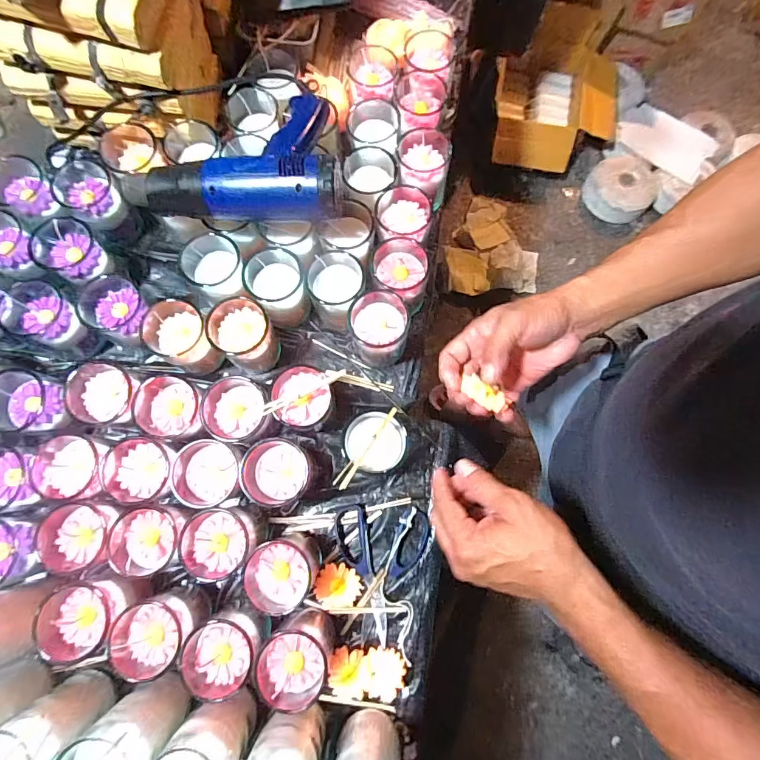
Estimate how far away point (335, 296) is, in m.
0.52
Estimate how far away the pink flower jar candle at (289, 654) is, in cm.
45.1
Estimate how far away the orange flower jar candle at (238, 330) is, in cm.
53.3
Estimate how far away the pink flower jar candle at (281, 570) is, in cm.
48.2
